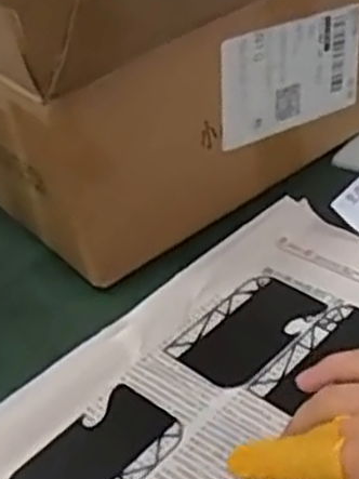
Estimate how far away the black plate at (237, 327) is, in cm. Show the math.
Endpoints: (198, 374), (290, 285)
Actual size ≈ 7.5 cm
Size in pixels = √((290 - 198)² + (374 - 285)²) = 128 px
Focal length ≈ 820 px
Distance = focal length · actual size / size in pixels = 820 · 7.5 / 128 = 48.0 cm
